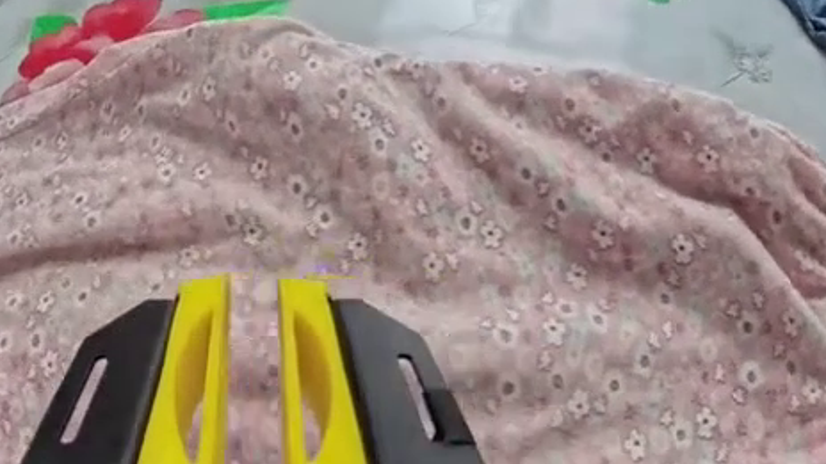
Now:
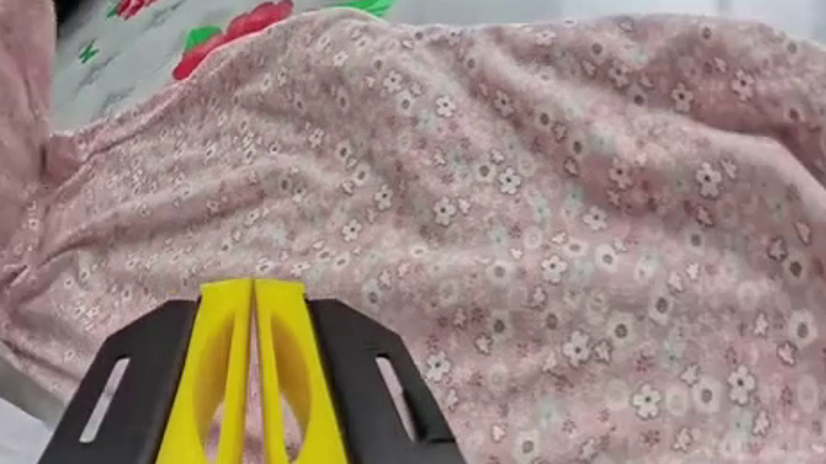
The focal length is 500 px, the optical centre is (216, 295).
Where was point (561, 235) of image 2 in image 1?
[549, 294]
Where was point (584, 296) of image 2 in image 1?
[583, 355]
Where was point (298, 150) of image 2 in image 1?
[237, 179]
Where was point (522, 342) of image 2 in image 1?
[530, 401]
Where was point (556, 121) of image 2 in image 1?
[538, 177]
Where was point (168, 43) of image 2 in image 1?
[9, 30]
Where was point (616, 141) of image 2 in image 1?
[599, 202]
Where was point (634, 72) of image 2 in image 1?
[604, 131]
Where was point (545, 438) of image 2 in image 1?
out of view
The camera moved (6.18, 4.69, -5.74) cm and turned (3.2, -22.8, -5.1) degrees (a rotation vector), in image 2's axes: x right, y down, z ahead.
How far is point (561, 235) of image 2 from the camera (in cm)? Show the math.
Match in image 1: (549, 294)
Lens distortion: too large to triangulate
Depth by eye ≈ 17.1 cm
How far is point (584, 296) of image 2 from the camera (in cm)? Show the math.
Match in image 1: (583, 355)
Lens distortion: too large to triangulate
Depth by eye ≈ 15.6 cm
